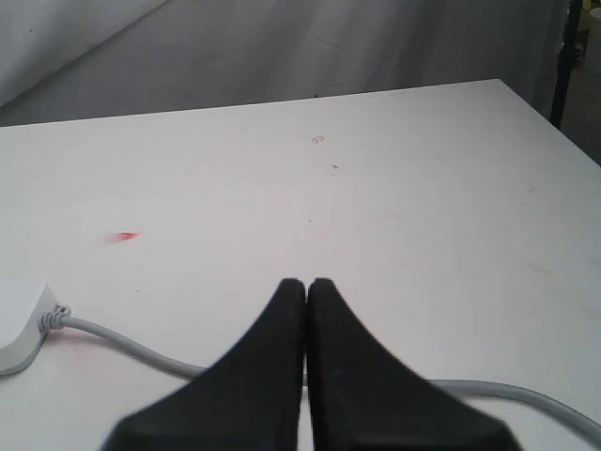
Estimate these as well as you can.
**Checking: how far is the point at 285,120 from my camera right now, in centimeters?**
From the viewpoint of this photo, the point at 285,120 is 61.5 centimeters away.

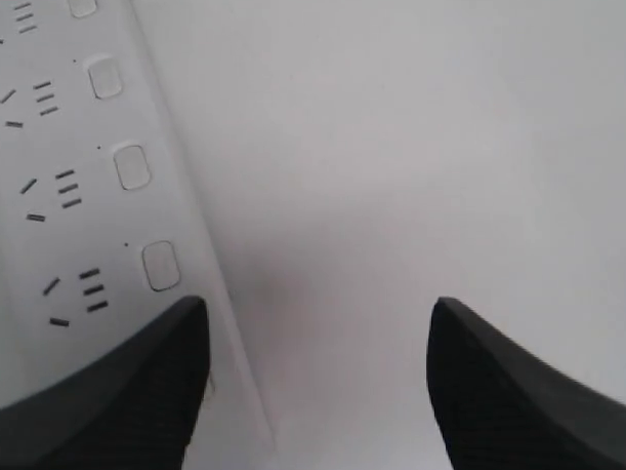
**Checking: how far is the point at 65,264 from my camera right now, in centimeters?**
From the viewpoint of this photo, the point at 65,264 is 18.7 centimeters away.

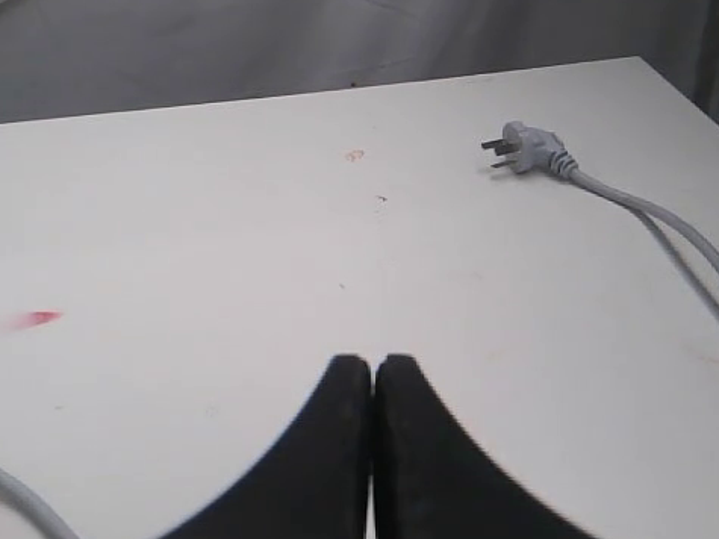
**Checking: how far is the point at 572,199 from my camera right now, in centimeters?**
From the viewpoint of this photo, the point at 572,199 is 49.2 centimeters away.

